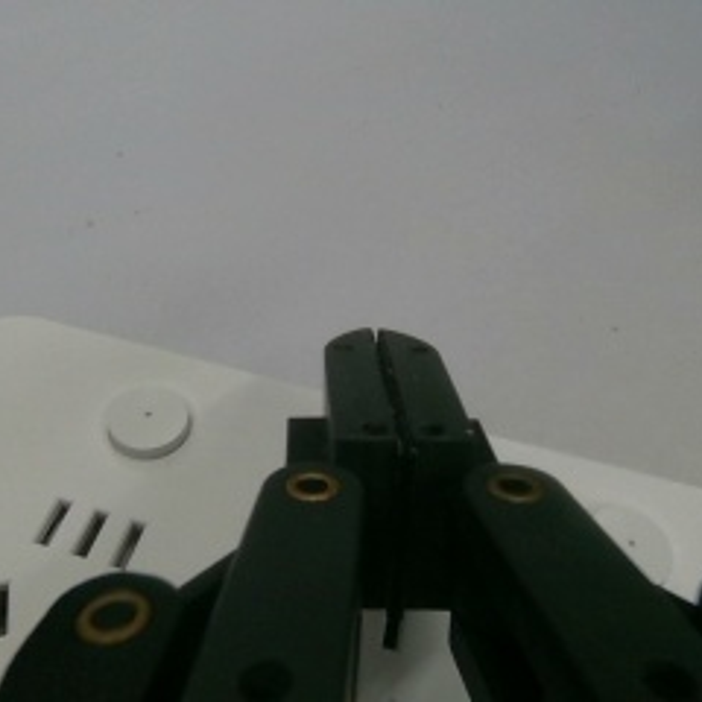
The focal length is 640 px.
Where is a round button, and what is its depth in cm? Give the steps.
Pixel: (147, 419)
Edge pixels: (106, 422), (191, 422)
Size in pixels = 191 - 106 = 85 px
True size ≈ 1.4 cm
Distance = focal length * true size / size in pixels = 640 * 1.4 / 85 = 10.5 cm
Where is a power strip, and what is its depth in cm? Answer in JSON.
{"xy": [62, 457], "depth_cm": 10.6}
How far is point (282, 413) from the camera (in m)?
0.117
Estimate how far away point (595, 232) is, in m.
0.212
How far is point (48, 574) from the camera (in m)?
0.093
